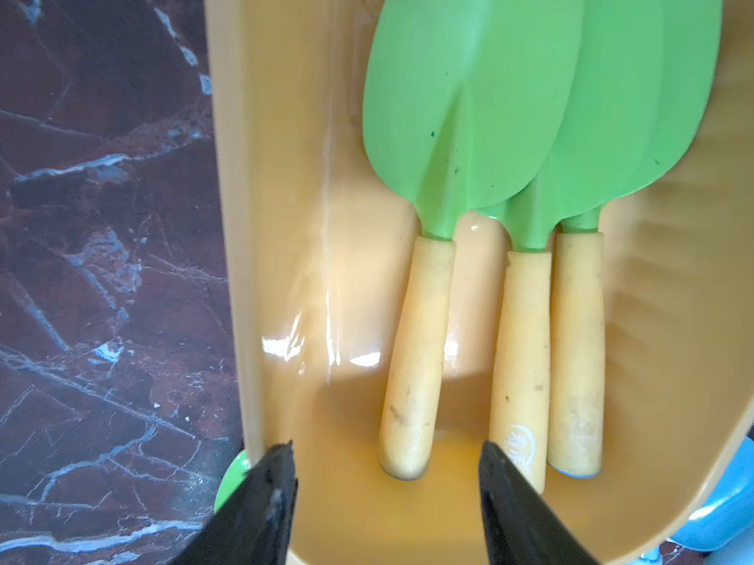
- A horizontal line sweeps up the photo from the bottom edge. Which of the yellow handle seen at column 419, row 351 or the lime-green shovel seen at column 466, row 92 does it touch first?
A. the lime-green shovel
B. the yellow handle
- B
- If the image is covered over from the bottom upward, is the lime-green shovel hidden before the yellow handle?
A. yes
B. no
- B
